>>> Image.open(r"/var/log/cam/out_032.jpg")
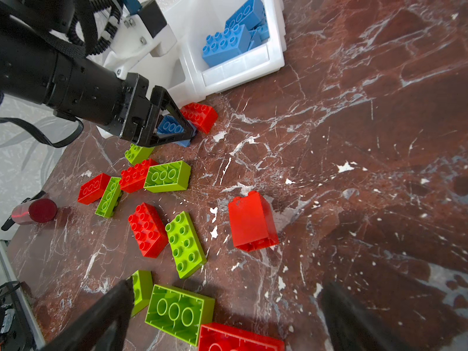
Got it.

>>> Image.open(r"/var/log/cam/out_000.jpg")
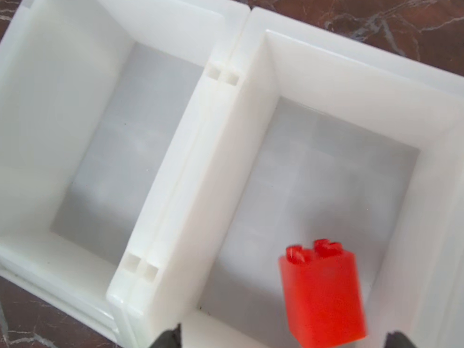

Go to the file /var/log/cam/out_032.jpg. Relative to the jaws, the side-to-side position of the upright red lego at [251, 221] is 25 millimetres to the right.
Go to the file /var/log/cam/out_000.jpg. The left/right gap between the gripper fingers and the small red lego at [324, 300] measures 24 millimetres to the right.
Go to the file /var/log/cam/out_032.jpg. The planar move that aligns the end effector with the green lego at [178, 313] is 39 millimetres to the left and 96 millimetres down.
